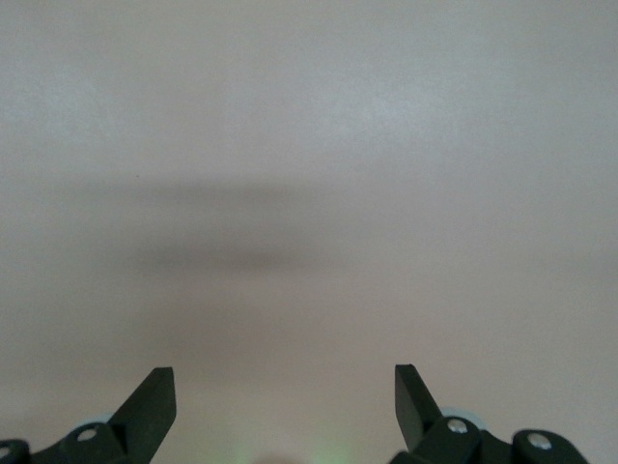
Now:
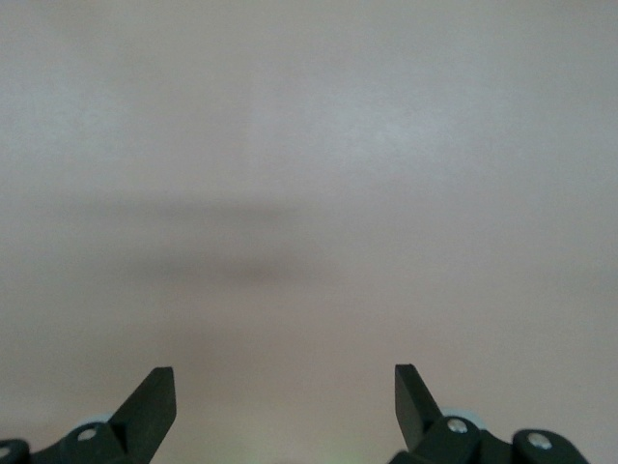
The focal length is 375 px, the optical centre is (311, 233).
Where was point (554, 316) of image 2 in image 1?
[552, 303]
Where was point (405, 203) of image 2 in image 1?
[393, 185]
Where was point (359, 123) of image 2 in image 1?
[344, 98]
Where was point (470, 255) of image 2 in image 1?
[464, 240]
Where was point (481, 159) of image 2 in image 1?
[476, 136]
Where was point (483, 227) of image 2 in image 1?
[477, 210]
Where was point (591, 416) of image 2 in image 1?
[588, 405]
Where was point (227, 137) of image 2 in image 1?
[201, 116]
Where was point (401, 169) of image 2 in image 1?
[389, 149]
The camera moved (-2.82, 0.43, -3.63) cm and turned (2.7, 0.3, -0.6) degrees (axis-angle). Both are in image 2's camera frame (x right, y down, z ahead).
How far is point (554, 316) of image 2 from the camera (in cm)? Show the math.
In image 1: (552, 303)
Lens distortion: small
Corrected for the turn = (552, 303) rotated by (-2.7, -0.3, 0.6) degrees = (551, 324)
Disparity in y = 324 - 316 = 8 px, too small to triangulate
Estimated depth: about 62.3 cm
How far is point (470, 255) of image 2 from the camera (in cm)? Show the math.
In image 1: (464, 240)
Lens distortion: small
Corrected for the turn = (464, 240) rotated by (-2.7, -0.3, 0.6) degrees = (462, 259)
Disparity in x = 462 - 470 = -8 px, too small to triangulate
Estimated depth: about 60.4 cm
